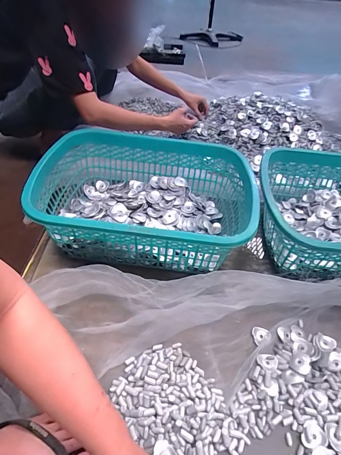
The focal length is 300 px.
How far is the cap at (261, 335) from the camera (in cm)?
57.1
